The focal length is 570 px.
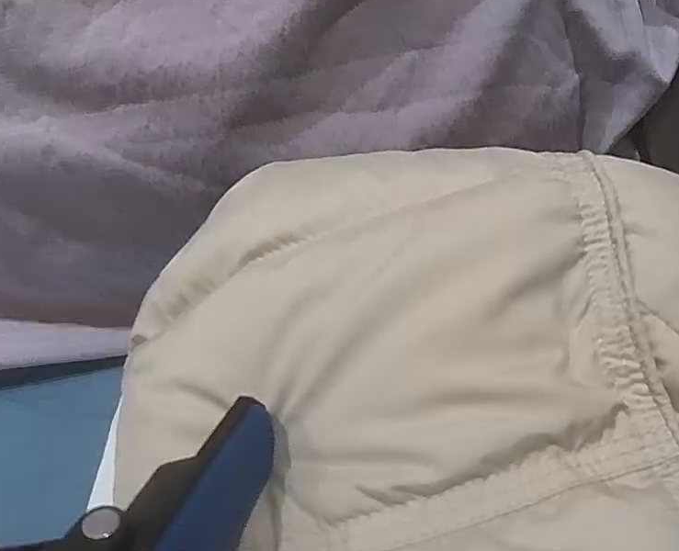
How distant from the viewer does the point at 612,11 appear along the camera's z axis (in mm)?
208

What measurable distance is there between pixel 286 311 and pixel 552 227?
6.4 centimetres

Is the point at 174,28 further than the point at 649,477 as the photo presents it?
Yes

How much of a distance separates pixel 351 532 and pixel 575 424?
0.170ft

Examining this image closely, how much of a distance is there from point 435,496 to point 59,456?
219 mm

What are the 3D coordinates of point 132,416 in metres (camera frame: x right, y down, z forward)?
(-0.057, 0.037, 0.142)

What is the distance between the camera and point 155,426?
136 millimetres

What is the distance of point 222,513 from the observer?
96mm

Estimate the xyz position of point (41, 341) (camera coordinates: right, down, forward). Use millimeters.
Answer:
(-165, 35, 276)

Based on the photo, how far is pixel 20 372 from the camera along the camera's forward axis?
0.288 m

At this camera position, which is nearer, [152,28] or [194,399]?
[194,399]

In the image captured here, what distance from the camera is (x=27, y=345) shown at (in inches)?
10.85

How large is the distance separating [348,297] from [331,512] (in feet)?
0.155

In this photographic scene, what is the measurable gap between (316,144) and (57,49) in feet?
0.390

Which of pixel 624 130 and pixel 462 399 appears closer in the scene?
pixel 462 399

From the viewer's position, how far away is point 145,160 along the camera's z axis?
0.691ft

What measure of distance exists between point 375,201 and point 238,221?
0.038m

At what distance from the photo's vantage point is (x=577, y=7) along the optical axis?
0.209 meters

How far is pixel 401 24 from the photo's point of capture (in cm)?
20.4

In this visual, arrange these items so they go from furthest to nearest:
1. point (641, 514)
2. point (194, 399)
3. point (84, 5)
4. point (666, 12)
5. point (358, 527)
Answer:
1. point (666, 12)
2. point (84, 5)
3. point (194, 399)
4. point (358, 527)
5. point (641, 514)

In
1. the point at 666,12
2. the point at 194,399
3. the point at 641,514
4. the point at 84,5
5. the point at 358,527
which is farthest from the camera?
the point at 666,12

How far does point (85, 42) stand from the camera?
196mm

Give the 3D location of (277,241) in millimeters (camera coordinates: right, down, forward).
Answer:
(-16, -8, 143)
